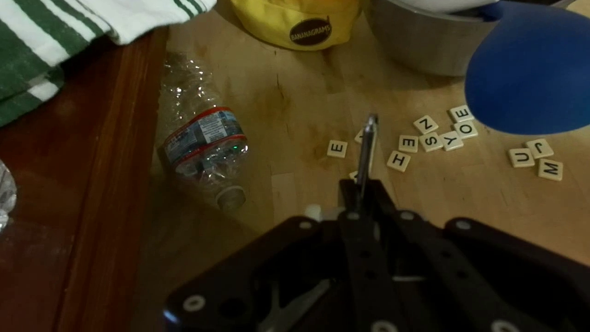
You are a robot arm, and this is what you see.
### If you stretched a string from the point at 477,227 straight to the point at 122,200, how long would it be in centimetres?
roughly 18.1 centimetres

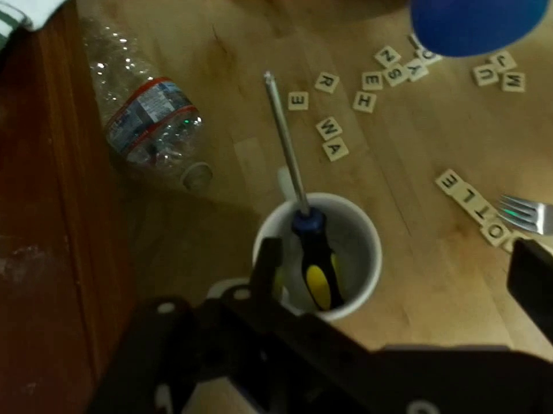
### If you stretched a string from the white mug at 358,231 straight to the screwdriver at 306,231, how long would it be in centimetres?
roughly 3.6 centimetres

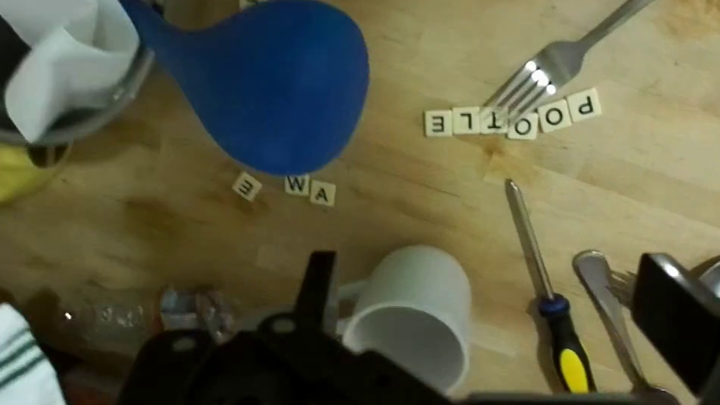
### If you stretched a string from the point at 621,126 straight to the blue ladle at 285,91, how long would it be in centimetres?
roughly 23.5 centimetres

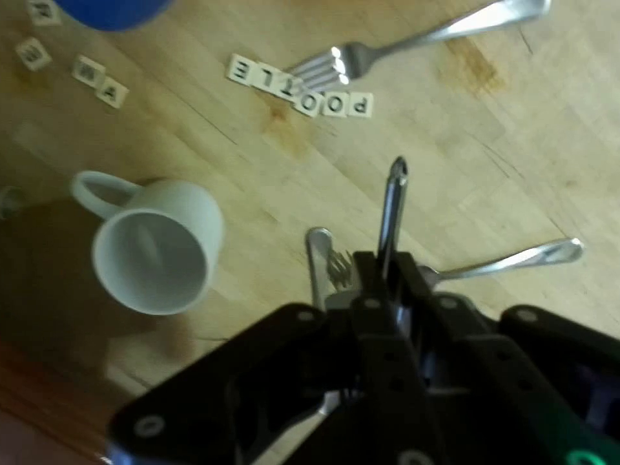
### If you stretched a string from the point at 581,78 straight to the point at 295,53, how long would it be in centimetres?
roughly 22.3 centimetres

